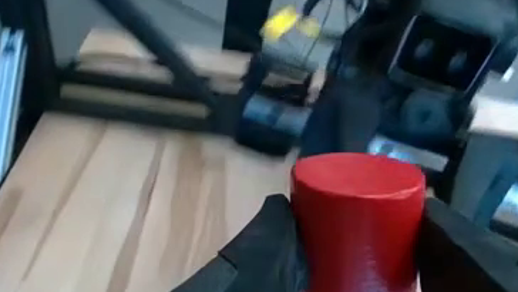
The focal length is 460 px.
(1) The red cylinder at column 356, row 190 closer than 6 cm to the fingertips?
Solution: Yep
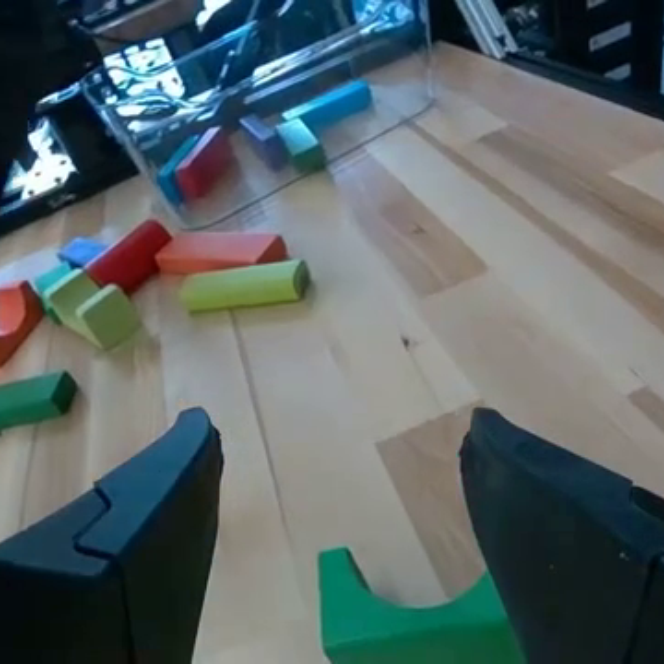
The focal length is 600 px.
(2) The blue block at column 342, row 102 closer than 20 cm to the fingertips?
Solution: Nope
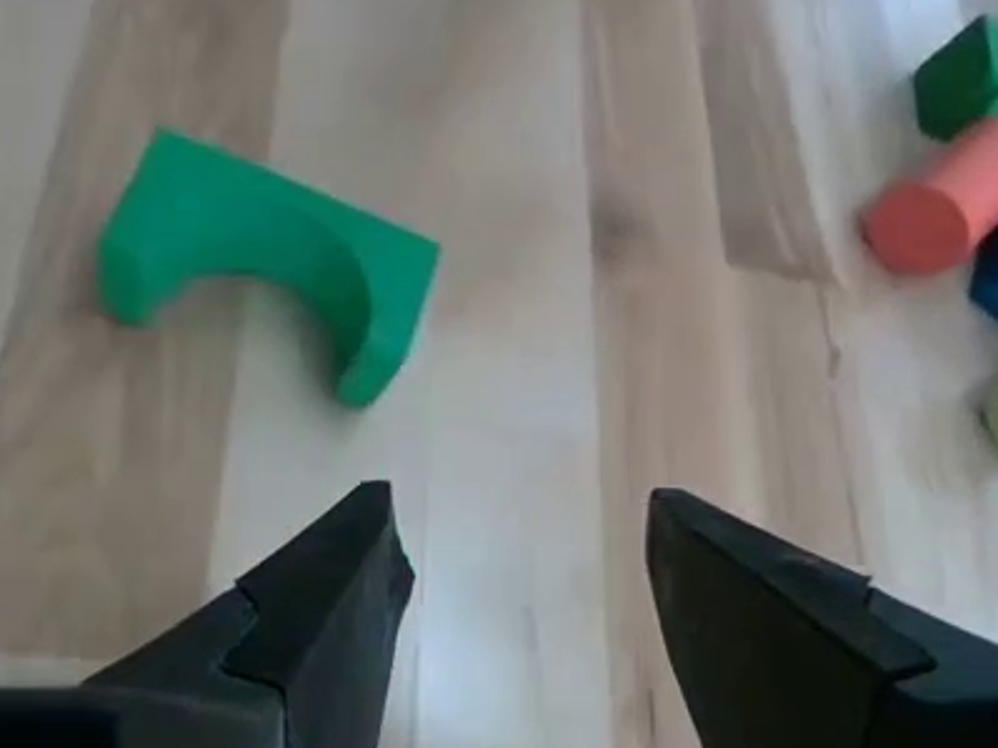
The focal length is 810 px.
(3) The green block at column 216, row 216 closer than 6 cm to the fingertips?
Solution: Nope
